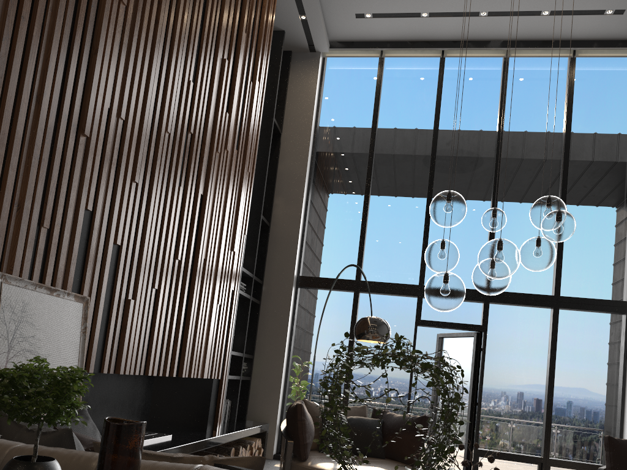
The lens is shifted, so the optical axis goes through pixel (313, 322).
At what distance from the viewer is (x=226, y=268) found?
548 centimetres

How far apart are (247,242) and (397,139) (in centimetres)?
264

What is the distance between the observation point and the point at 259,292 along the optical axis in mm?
7350

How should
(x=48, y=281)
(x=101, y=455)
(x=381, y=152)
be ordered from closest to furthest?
(x=101, y=455) < (x=48, y=281) < (x=381, y=152)

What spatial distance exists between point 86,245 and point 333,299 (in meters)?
4.59

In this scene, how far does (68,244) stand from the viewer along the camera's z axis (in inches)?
118

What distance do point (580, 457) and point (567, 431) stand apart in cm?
35

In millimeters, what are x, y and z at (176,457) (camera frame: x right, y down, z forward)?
(-485, 480, 1901)

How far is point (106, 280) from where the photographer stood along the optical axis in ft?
11.1

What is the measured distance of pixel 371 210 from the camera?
297 inches

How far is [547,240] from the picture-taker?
3570 millimetres

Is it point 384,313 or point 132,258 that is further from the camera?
point 384,313

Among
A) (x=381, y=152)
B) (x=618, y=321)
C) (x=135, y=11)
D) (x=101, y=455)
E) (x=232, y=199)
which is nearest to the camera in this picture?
(x=101, y=455)

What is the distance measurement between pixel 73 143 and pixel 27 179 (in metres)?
0.44

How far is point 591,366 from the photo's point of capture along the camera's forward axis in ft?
22.3

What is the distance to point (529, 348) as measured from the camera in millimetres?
6942

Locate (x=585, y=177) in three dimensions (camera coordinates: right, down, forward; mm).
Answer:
(3588, -1909, 7081)

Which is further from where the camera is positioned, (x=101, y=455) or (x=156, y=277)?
(x=156, y=277)

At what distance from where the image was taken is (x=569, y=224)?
302 cm

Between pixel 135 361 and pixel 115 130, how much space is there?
1565 mm

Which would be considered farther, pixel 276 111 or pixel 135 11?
pixel 276 111

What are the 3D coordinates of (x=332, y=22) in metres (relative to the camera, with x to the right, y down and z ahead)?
(0.26, -4.09, 7.32)

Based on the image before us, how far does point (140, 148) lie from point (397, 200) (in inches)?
179
